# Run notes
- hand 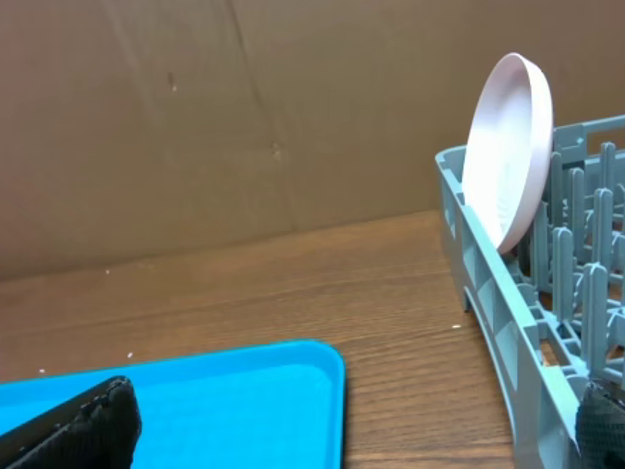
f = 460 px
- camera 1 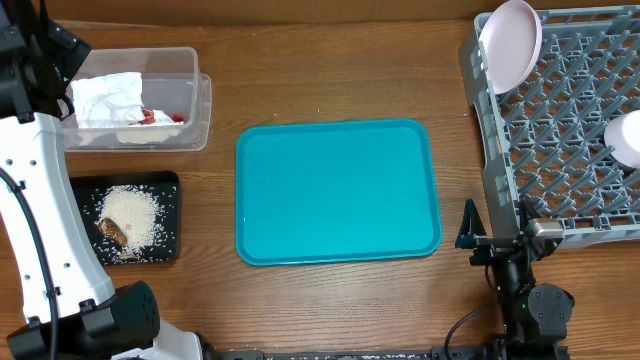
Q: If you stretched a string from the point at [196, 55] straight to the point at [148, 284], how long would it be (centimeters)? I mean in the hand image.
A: 30.0 centimeters
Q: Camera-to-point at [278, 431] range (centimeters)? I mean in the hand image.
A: 33.8 centimeters
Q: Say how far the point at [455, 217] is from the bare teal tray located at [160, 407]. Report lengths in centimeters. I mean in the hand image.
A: 30.0 centimeters
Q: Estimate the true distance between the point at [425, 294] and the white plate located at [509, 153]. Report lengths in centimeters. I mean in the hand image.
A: 15.8 centimeters
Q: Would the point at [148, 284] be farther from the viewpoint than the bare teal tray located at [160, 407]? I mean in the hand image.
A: Yes
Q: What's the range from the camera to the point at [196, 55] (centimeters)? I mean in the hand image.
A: 57.1 centimeters
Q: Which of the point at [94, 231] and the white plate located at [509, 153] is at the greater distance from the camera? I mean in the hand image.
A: The point at [94, 231]
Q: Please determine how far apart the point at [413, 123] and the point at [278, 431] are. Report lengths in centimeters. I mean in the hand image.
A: 40.0 centimeters
